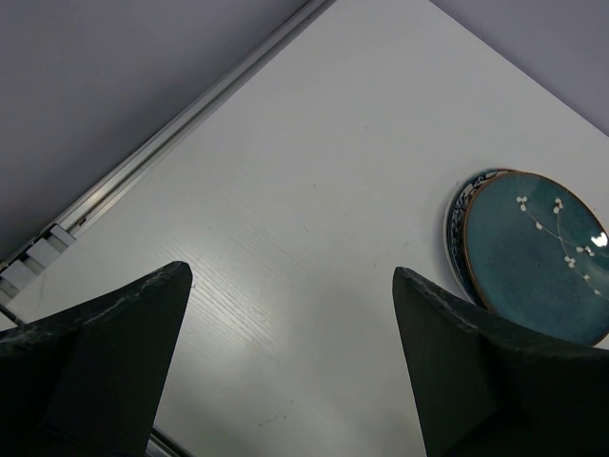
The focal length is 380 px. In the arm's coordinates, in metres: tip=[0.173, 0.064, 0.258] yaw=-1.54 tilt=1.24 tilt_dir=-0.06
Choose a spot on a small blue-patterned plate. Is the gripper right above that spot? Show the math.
Small blue-patterned plate: at (536, 245)
Where the gripper would land: (240, 328)
Error right in the image ≈ 0.348 m
Error up in the image ≈ 0.104 m
Image right, in the arm's axes = (cos(yaw), sin(yaw)) = (cos(-1.54), sin(-1.54)) = (0.031, -1.000)
Image up, in the arm's axes = (-sin(yaw), cos(yaw)) = (1.000, 0.031)
Move = error right × image right + error up × image up = 0.348 × (0.031, -1.000) + 0.104 × (1.000, 0.031) = (0.115, -0.345) m
Goal = tip + move = (0.173, 0.064) + (0.115, -0.345) = (0.288, -0.281) m
Distance to move = √(0.115² + (-0.345)²) = 0.364 m
Lined up (within 0.02 m)? 0.364 ≥ 0.02, so no
